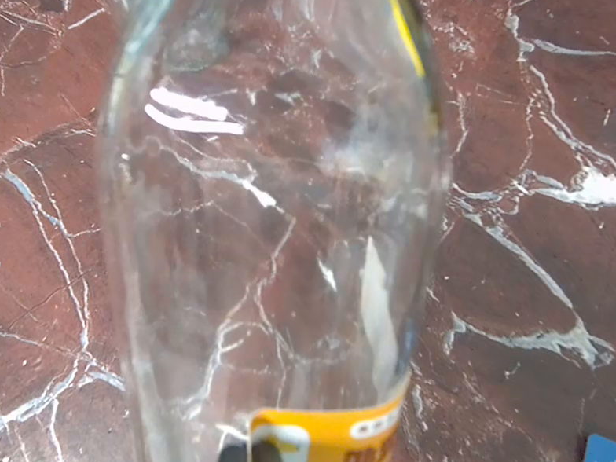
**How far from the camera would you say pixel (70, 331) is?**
Maybe 23.3 cm.

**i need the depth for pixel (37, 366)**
It's roughly 23.0 cm from the lens.

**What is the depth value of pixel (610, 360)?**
Estimated at 23.9 cm.

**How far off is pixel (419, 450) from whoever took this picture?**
Depth: 22.8 cm.

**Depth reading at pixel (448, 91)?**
The camera is 26.4 cm from pixel (448, 91).

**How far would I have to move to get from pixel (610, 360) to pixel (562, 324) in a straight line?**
Roughly 2.1 cm.

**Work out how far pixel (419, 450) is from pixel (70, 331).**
They're about 15.5 cm apart.

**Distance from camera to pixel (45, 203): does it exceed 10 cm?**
Yep.

